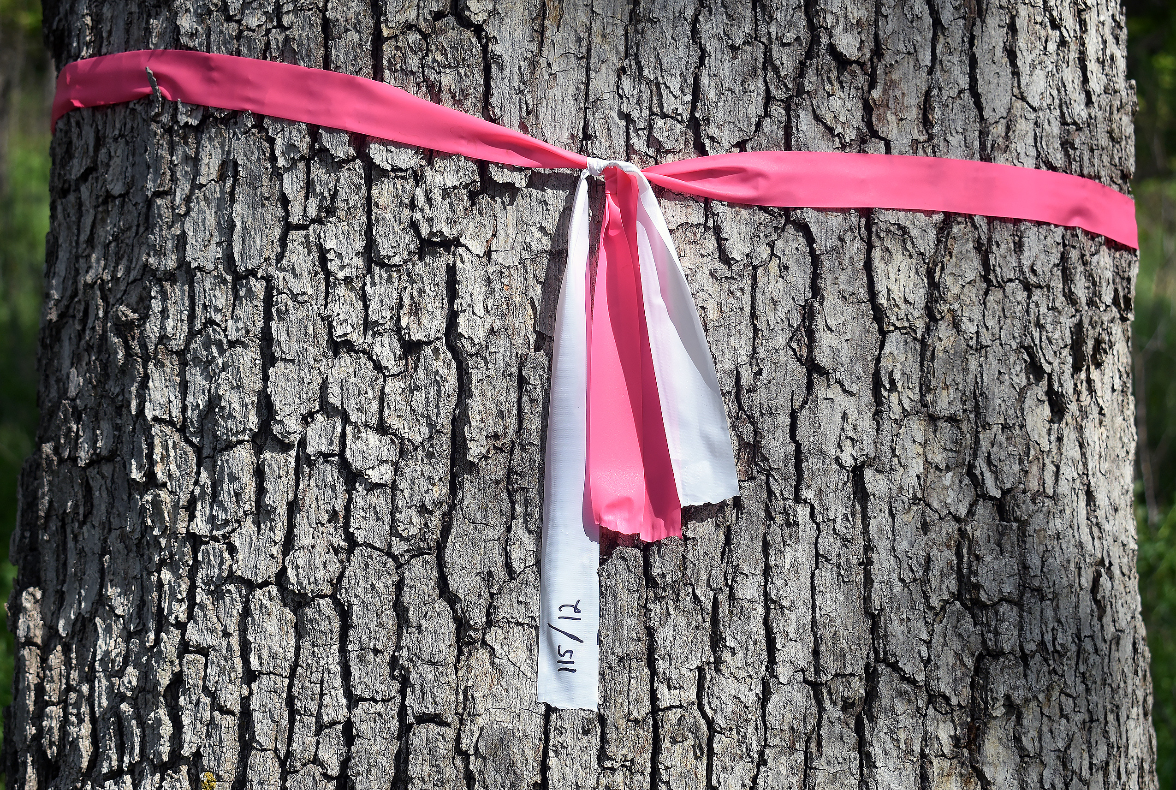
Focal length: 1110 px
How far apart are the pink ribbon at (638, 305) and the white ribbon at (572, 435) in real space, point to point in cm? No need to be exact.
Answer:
Roughly 8 centimetres
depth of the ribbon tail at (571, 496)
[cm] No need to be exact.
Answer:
Roughly 55 centimetres
